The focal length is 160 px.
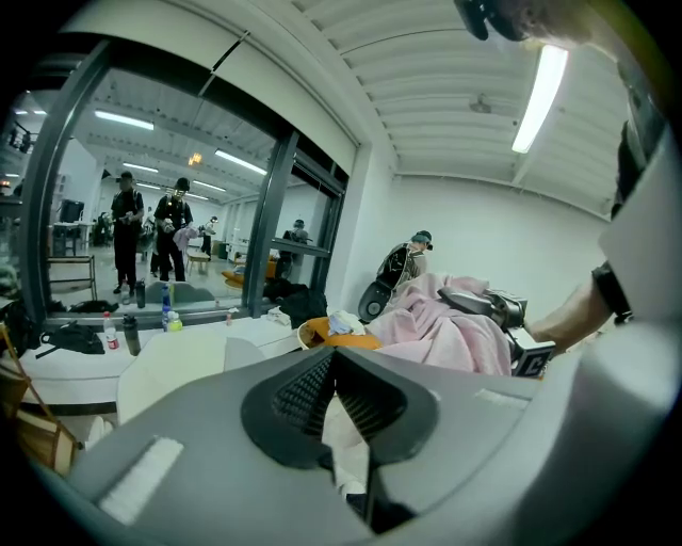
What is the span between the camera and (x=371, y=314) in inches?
71.63

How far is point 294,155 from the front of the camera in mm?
1165

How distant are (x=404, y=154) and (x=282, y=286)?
8.367 ft

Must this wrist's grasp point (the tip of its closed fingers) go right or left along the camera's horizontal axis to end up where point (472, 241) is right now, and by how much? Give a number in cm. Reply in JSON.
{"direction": "right", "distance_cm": 183.7}

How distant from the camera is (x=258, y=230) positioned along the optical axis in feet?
3.978

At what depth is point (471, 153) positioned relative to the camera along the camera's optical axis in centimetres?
147.3

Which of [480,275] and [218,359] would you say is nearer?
[218,359]

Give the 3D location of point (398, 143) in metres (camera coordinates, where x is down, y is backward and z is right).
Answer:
(-1.809, -1.832, 0.813)

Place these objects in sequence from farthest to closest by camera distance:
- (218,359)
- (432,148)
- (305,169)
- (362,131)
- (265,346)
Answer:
1. (432,148)
2. (362,131)
3. (305,169)
4. (265,346)
5. (218,359)

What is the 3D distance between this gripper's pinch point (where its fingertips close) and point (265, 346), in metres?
1.150

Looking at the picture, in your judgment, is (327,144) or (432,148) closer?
(327,144)

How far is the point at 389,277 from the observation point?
175.0 cm

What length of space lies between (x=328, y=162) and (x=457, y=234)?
193.9 cm

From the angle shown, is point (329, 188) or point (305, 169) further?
point (329, 188)

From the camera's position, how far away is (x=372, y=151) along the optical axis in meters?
1.678

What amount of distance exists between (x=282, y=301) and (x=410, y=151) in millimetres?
2629

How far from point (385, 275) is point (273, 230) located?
1241 mm

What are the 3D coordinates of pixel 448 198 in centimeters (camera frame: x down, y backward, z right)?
(-108.9, -200.2, 159.7)

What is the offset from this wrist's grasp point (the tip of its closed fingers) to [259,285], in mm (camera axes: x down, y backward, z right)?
(50, -1108, -656)

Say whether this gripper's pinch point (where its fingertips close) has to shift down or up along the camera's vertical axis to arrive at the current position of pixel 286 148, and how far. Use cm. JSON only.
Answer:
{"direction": "up", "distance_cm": 108.0}

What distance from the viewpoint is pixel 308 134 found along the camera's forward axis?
1138mm

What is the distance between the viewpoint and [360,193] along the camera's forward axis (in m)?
1.718

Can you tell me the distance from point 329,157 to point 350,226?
768 millimetres

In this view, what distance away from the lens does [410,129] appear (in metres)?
1.506

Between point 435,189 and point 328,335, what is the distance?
251.1 centimetres

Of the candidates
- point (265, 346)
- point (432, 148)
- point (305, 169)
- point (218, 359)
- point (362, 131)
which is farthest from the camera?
point (432, 148)

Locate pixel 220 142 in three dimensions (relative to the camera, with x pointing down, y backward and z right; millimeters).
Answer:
(-2444, -2103, -2246)
